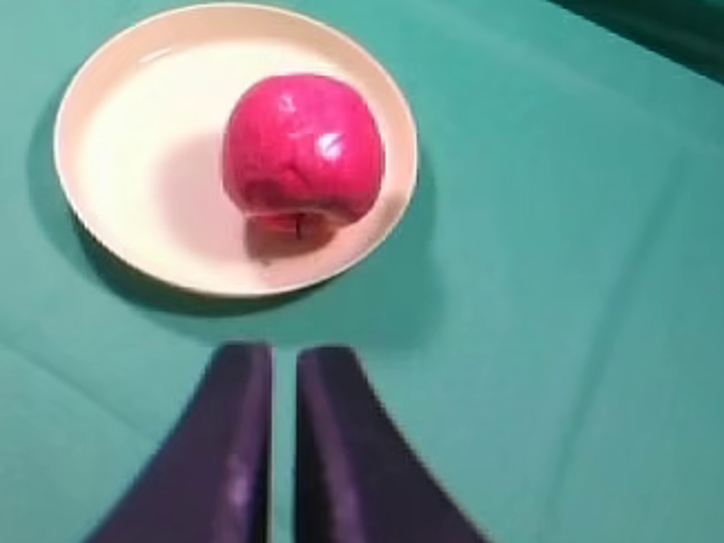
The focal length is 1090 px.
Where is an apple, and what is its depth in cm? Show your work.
Position in the image: (301, 154)
Edges: (223, 156), (384, 156)
Apparent span = 384 - 223 = 161 px
Actual span ≈ 7.3 cm
Depth = focal length · actual span / apparent span = 1090 · 7.3 / 161 = 49.4 cm
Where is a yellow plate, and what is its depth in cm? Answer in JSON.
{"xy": [134, 123], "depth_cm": 56.6}
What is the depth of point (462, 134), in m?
0.593
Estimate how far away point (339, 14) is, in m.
0.636
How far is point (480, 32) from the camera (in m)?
0.639
